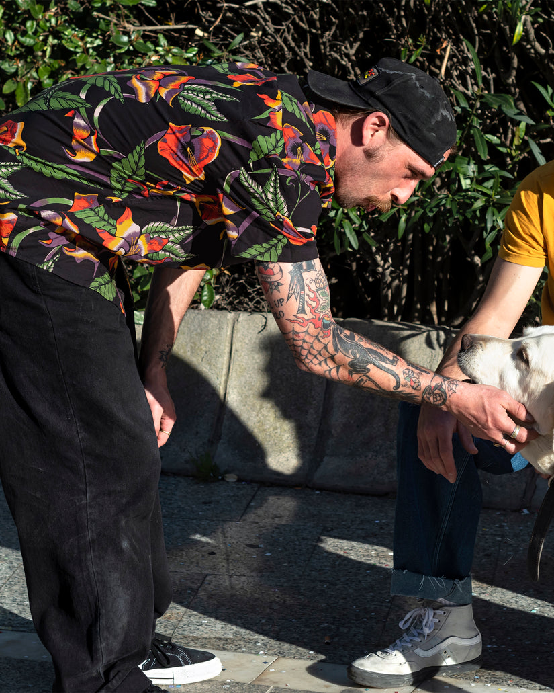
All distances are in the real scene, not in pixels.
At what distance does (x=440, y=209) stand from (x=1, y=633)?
2958mm

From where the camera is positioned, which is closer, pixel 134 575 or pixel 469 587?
pixel 134 575

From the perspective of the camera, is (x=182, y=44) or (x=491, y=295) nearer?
(x=491, y=295)

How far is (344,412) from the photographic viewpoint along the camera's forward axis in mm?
4508

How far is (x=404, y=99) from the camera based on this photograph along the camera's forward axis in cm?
231

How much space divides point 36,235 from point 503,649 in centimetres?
223

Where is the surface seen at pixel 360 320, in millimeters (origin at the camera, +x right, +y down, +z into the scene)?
(476, -150, 4586)

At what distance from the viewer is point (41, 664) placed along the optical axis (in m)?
2.85

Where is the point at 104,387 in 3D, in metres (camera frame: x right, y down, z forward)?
(-0.49, 0.12, 2.29)

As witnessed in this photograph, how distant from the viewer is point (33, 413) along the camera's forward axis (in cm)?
229

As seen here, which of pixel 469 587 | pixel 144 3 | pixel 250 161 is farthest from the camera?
pixel 144 3

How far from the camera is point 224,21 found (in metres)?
5.29

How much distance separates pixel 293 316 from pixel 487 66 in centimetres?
330

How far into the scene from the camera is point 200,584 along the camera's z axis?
3.48 m

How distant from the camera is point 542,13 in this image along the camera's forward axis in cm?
453

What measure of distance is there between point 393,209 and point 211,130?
94.9 inches

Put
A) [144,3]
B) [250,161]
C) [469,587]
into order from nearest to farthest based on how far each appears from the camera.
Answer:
1. [250,161]
2. [469,587]
3. [144,3]

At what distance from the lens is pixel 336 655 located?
9.73 feet

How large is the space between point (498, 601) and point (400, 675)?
743 millimetres

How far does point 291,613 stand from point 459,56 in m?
3.34

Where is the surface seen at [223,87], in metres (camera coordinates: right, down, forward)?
(-0.15, -0.73, 2.26)

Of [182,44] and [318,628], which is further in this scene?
[182,44]

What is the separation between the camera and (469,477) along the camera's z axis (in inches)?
114
